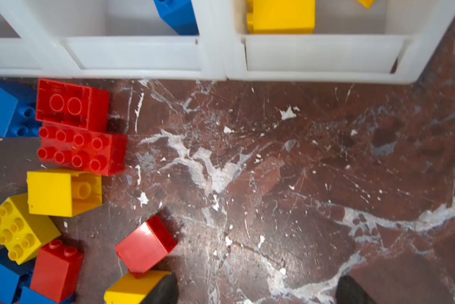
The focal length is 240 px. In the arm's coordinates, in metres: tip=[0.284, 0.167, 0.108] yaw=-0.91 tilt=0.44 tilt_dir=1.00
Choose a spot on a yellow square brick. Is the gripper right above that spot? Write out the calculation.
Yellow square brick: at (130, 297)
Where the gripper would land: (271, 210)
Offset right in the picture ~ -0.105 m
Offset up in the picture ~ -0.058 m
Picture right, in the arm's axes = (cos(yaw), sin(yaw)) = (cos(-0.91), sin(-0.91)) = (0.614, -0.790)
Picture up, in the arm's axes = (-sin(yaw), cos(yaw)) = (0.790, 0.614)
Move = offset right * picture right + offset up * picture up = -0.105 * (0.614, -0.790) + (-0.058) * (0.790, 0.614) = (-0.110, 0.047) m
Target = tip + move = (0.284, 0.167) + (-0.110, 0.047) = (0.174, 0.214) m
Distance to move = sqrt((-0.110)**2 + 0.047**2) = 0.120 m
Lined up (within 0.02 m)? 0.120 >= 0.02, so no
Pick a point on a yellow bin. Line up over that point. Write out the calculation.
Yellow bin: at (323, 52)
Where the gripper would land: (271, 210)
Offset right in the picture ~ 0.035 m
Offset up in the picture ~ 0.102 m
Picture right, in the arm's axes = (cos(yaw), sin(yaw)) = (cos(-0.91), sin(-0.91)) = (0.614, -0.790)
Picture up, in the arm's axes = (-sin(yaw), cos(yaw)) = (0.790, 0.614)
Move = offset right * picture right + offset up * picture up = 0.035 * (0.614, -0.790) + 0.102 * (0.790, 0.614) = (0.102, 0.035) m
Target = tip + move = (0.284, 0.167) + (0.102, 0.035) = (0.386, 0.202) m
Distance to move = sqrt(0.102**2 + 0.035**2) = 0.108 m
Lined up to begin with (within 0.02 m)? 0.108 >= 0.02, so no
